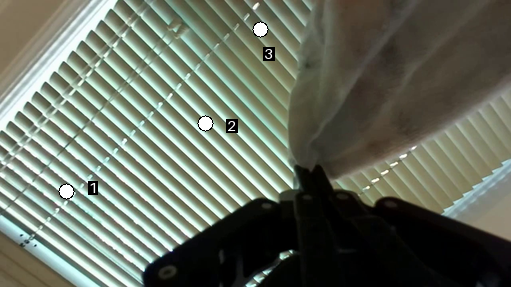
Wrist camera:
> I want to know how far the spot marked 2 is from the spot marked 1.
24.2 cm
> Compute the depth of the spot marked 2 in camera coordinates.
43.3 cm
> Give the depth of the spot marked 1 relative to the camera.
45.3 cm
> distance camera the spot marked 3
40.4 cm
